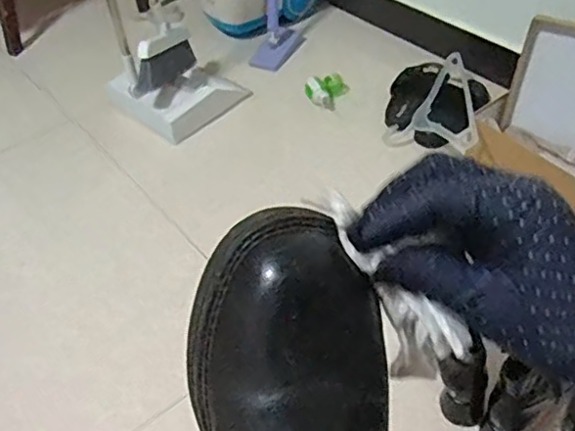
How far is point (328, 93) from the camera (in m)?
1.486
